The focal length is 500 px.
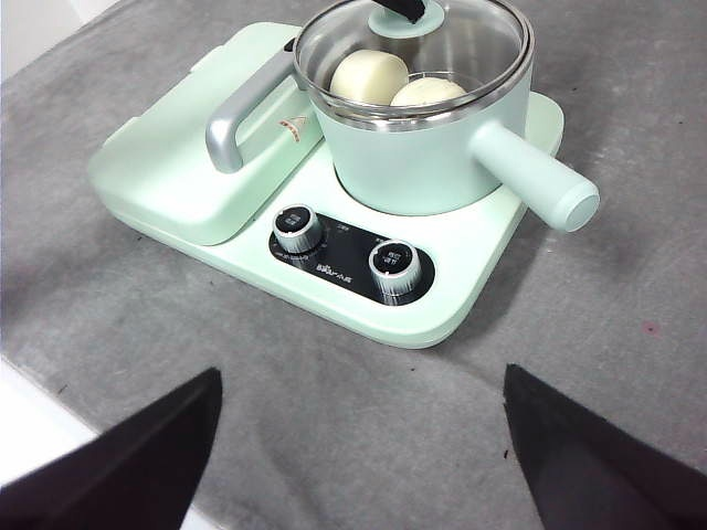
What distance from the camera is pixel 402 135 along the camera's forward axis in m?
0.310

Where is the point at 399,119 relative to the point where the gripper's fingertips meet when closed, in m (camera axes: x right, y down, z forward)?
(0.021, -0.117, 0.180)

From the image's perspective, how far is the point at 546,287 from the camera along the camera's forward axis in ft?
1.232

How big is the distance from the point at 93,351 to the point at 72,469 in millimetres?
393

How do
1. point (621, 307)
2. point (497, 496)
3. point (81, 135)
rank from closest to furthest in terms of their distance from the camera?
point (497, 496) → point (621, 307) → point (81, 135)

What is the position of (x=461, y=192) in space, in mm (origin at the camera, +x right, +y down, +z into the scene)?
(70, -50, 352)

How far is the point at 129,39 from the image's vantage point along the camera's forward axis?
774 mm

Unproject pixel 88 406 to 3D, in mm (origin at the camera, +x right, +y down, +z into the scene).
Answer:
(-213, 112, 390)

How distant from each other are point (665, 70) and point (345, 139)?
36.4cm

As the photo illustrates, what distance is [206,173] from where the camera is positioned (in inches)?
15.55

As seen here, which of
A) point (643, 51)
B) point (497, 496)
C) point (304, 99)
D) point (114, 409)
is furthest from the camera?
point (643, 51)

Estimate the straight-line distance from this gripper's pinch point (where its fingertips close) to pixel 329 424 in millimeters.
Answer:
236

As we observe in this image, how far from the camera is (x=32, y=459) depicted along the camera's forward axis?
14.64 inches

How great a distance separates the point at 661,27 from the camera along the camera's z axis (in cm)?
53.5

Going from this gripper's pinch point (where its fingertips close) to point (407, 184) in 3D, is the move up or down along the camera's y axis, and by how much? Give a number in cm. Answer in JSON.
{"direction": "up", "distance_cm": 8.4}

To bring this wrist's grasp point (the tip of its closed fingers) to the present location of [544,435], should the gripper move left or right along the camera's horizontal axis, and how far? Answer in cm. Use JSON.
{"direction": "right", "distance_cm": 3.5}

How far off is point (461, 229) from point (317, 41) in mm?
175

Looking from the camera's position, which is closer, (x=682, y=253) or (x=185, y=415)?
(x=185, y=415)

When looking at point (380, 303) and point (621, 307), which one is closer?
point (380, 303)

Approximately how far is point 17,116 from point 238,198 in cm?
52.2

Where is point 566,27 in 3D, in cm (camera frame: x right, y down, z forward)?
(23.1, -26.9, 56.8)

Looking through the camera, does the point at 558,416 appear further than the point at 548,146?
No

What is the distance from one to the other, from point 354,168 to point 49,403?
30.7 cm

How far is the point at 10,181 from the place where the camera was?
602 mm

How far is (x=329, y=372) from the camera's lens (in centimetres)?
36.7

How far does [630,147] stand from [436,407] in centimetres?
29.3

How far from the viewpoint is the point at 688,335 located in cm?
33.3
